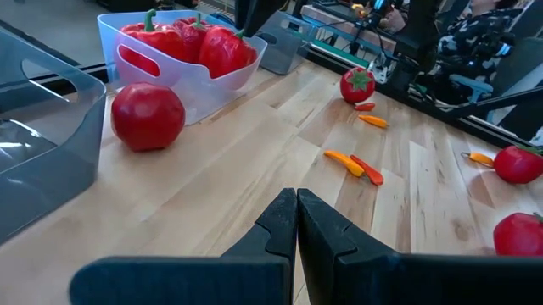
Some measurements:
> If a robot mixed up left and right and fetched what it thought was the right one of the red pepper at (226, 53) and the round red tomato at (357, 85) in this image, which would it bring, the round red tomato at (357, 85) or the red pepper at (226, 53)?
[A] the round red tomato
[B] the red pepper
[B]
> In a photo editor, should I drag the red pepper at (226, 53) left or right to bring it horizontally closer to the round red tomato at (357, 85)?
[A] left
[B] right
[B]
